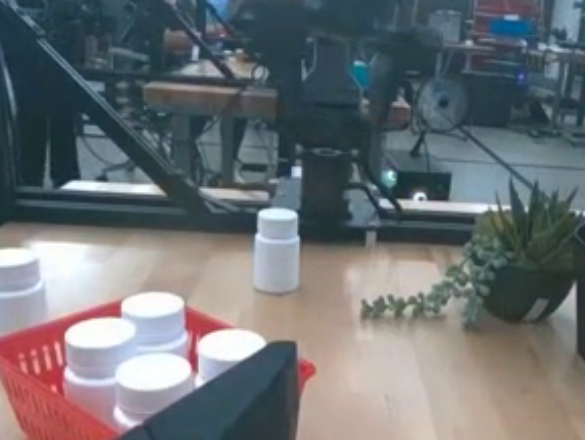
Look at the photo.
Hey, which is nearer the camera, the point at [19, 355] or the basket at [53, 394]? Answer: basket at [53, 394]
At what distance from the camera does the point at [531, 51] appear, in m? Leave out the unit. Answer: 4.300
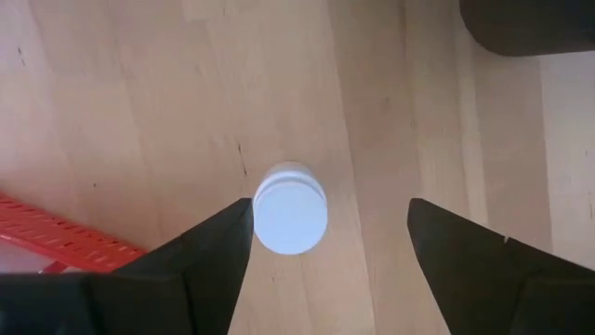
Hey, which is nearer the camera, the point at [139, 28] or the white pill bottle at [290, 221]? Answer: white pill bottle at [290, 221]
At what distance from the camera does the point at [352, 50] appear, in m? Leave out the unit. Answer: 0.199
